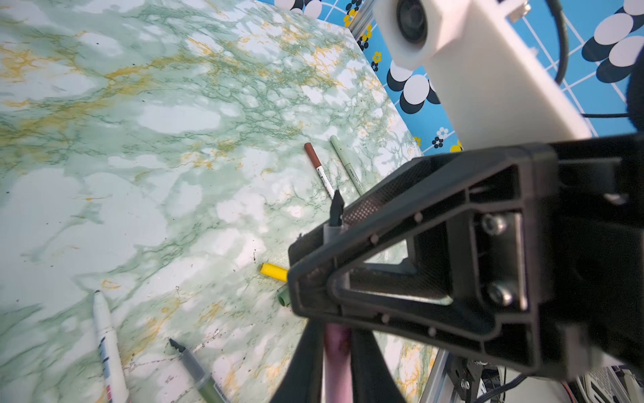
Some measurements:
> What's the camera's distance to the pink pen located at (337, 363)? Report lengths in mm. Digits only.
81
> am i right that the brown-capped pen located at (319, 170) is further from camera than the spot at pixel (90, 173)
yes
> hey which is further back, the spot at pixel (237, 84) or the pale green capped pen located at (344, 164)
pale green capped pen located at (344, 164)
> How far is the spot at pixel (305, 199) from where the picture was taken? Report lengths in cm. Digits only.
33.4
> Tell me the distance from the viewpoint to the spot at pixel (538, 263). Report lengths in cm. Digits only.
6.6
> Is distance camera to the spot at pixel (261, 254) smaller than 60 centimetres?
yes
